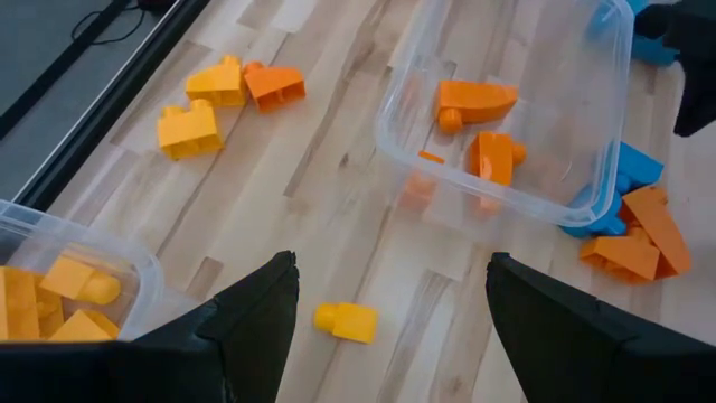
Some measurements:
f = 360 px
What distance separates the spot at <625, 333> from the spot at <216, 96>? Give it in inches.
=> 17.9 inches
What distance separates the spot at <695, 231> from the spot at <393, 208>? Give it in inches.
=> 14.0 inches
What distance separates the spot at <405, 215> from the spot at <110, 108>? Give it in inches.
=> 14.7 inches
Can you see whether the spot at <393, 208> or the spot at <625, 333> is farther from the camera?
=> The spot at <393, 208>
